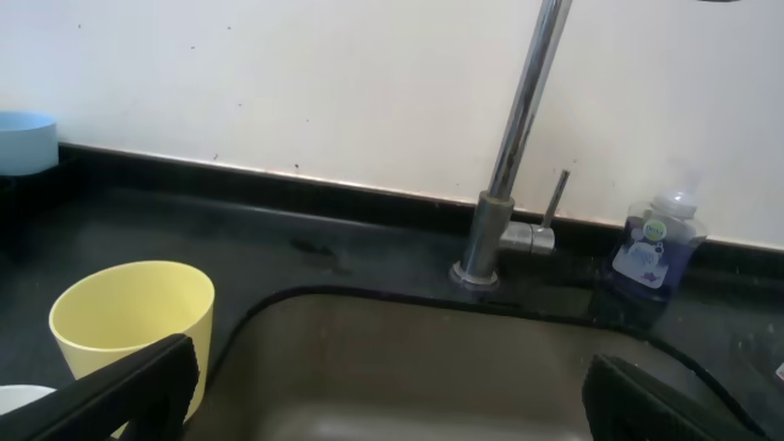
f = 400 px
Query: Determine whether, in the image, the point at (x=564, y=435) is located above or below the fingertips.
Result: below
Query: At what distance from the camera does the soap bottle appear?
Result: 42.9 cm
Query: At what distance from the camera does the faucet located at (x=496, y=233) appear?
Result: 40.5 cm
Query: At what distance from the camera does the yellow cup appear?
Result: 24.9 cm
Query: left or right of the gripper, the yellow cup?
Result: left
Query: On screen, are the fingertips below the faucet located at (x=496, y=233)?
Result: yes
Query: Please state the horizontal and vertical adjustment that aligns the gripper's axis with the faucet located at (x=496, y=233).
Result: right 10.2 cm, down 12.4 cm
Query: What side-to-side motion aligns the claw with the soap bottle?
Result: right 28.8 cm
